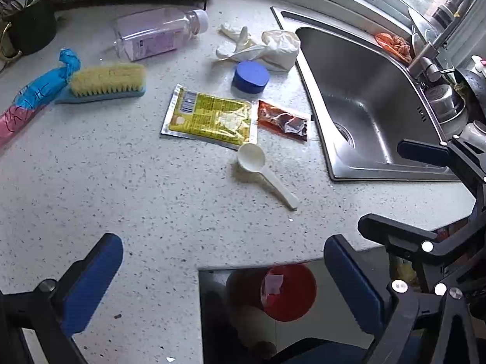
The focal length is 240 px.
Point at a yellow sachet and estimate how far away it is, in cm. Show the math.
Position in the image: (212, 116)
Edge pixels: (167, 109), (257, 130)
Apparent size = sqrt((257 - 167)^2 + (130 - 109)^2) = 92 px
Actual size ≈ 10.5 cm
Distance = focal length * actual size / apparent size = 240 * 10.5 / 92 = 27.4 cm
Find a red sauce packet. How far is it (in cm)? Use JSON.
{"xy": [283, 121], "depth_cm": 28.5}
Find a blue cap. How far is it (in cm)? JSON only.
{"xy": [251, 76], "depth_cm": 28.7}
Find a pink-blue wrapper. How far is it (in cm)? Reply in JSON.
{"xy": [20, 109], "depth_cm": 19.2}
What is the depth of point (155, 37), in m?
0.264
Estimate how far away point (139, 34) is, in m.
0.251
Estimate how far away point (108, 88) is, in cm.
23.7
